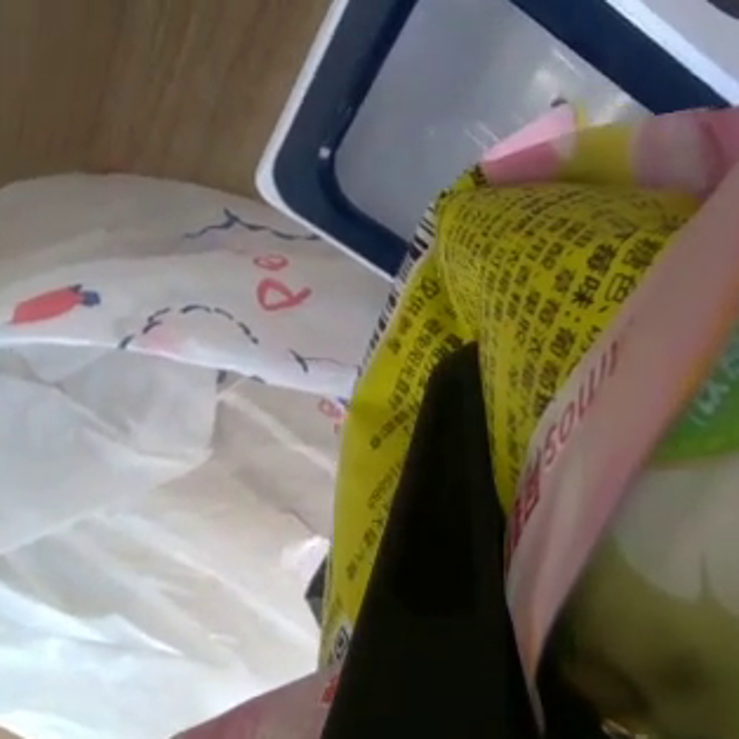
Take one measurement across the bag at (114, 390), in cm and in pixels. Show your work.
Real span ≈ 22.0 cm
Endpoints: (3, 727), (183, 186)
Apparent span = √((183 - 3)² + (727 - 186)²) = 570 px
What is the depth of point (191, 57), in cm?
25.5
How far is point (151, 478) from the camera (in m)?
0.368
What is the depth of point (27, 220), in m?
0.300
